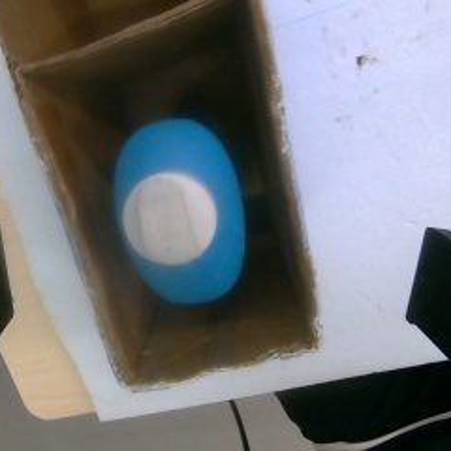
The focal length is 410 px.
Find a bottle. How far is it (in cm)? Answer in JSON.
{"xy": [179, 220], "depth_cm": 13.8}
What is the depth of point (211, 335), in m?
0.224
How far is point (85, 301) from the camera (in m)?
0.374
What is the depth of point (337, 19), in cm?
28.8
